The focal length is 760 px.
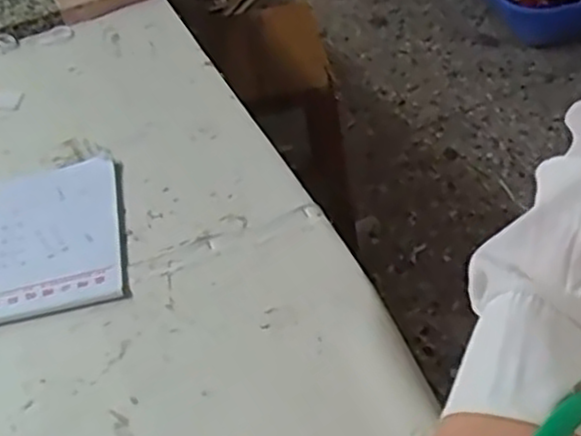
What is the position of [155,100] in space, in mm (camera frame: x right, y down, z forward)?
(-182, -158, 1034)

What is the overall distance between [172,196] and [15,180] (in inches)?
7.90

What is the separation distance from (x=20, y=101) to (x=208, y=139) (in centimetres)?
29.8

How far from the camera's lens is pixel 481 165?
1.923 m

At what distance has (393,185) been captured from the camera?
1.876m

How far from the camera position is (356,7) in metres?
2.527

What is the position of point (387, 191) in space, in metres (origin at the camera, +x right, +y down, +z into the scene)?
(0.239, -0.065, 1.863)

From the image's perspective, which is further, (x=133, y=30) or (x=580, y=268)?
(x=133, y=30)

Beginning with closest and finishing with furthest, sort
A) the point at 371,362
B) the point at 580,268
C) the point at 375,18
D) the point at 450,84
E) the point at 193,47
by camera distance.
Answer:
1. the point at 580,268
2. the point at 371,362
3. the point at 193,47
4. the point at 450,84
5. the point at 375,18

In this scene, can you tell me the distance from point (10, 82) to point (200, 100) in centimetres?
29.4

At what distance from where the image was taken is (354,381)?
66.3cm

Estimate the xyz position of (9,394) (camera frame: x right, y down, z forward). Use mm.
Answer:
(-253, 159, 698)

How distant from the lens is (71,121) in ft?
3.245

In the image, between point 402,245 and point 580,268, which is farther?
point 402,245

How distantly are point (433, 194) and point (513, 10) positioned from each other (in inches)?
25.52

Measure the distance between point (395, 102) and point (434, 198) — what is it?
41.9cm

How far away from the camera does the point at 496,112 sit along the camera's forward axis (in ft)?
6.750

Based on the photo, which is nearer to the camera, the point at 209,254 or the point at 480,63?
the point at 209,254

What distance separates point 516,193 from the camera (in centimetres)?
183.2

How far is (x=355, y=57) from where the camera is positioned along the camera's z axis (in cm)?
231.2

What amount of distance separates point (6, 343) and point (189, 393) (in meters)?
0.198

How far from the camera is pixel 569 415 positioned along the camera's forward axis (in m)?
0.289

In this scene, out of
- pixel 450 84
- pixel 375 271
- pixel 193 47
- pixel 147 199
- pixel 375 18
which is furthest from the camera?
pixel 375 18
